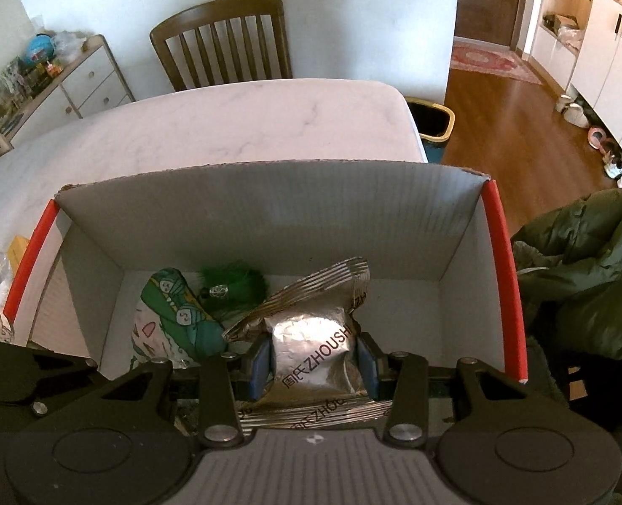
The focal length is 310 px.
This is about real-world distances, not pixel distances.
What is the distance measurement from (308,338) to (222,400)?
56 mm

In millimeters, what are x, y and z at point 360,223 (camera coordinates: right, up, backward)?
(27, 16, -168)

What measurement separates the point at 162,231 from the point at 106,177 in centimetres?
22.7

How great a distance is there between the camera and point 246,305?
0.658ft

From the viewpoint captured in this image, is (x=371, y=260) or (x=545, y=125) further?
(x=545, y=125)

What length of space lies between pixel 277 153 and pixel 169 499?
299 mm

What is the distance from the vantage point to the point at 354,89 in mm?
347

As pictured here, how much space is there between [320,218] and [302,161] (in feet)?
0.129

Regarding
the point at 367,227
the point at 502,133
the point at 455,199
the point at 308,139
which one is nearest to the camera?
the point at 455,199

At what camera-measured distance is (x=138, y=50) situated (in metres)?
0.866

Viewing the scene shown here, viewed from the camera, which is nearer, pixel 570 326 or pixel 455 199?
pixel 455 199

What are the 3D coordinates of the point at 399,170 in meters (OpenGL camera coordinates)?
(0.039, 0.036, -0.132)

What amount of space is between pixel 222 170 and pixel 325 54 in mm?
1000

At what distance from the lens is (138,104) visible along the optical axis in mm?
414

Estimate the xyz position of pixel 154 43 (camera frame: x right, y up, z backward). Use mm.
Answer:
(-486, 658, -738)

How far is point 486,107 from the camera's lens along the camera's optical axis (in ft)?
4.728

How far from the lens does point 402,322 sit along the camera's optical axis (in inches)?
7.83

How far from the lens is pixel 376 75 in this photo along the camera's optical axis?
3.187 feet

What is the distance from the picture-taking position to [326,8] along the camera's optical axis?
76.6cm

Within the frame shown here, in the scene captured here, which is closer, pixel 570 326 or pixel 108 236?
pixel 108 236

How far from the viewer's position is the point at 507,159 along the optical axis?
4.079 ft

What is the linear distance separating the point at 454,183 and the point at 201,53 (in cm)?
102.7

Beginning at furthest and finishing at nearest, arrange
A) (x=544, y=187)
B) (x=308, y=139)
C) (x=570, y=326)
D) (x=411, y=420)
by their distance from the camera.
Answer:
(x=544, y=187) > (x=570, y=326) > (x=308, y=139) > (x=411, y=420)
